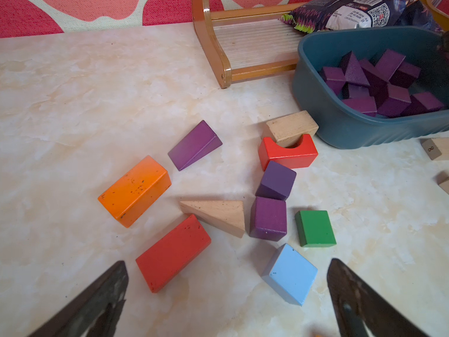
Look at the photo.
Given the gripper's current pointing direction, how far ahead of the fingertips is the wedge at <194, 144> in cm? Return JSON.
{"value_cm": 15.0}
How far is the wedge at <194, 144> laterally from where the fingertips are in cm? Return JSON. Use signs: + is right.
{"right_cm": -3.6}
